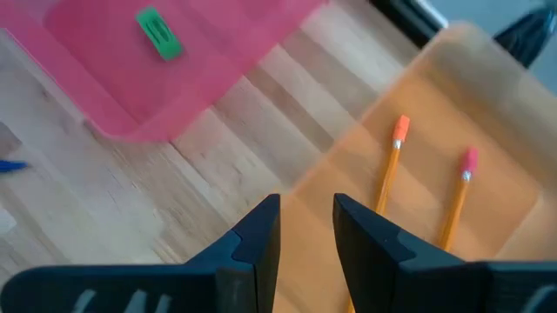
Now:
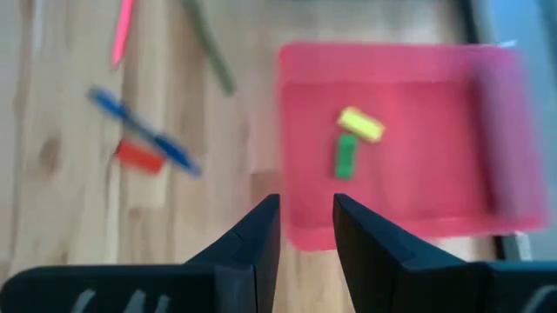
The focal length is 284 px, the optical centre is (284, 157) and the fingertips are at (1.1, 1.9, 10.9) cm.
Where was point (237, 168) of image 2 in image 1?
[61, 132]
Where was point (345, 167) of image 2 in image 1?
[164, 42]
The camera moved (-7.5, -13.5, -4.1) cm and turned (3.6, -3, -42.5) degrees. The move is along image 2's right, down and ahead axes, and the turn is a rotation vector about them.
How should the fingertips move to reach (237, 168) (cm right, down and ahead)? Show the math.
In image 1: (61, 132)
Lens distortion: small
Without the rotation = (61, 132) rotated by (-3.6, 3, 42.5) degrees = (151, 18)
Disparity in y = 18 - 168 = -150 px
Pixels from centre = 18 - 157 = -139 px
Depth = (focal length * move down - pixels from centre * move ahead) / disparity = (284 * (-13.5) - (-139) * (-4.1)) / (-150) = (-3834 - 569.9) / (-150) = -4403.9 / (-150) = 29.4 cm
Right of the camera = (x - centre x) * depth / focal length = (237 - 284) * 29.4 / 284 = -4.9 cm
Down from the camera = (y - centre y) * depth / focal length = (168 - 157) * 29.4 / 284 = 1.1 cm
Offset = (right, down, depth) - fingertips = (-4.9, 1.1, 29.4) - (1.1, 1.9, 10.9) = (-6.0, -0.8, 18.5) cm
If I closed now, would that point be between the fingertips? no
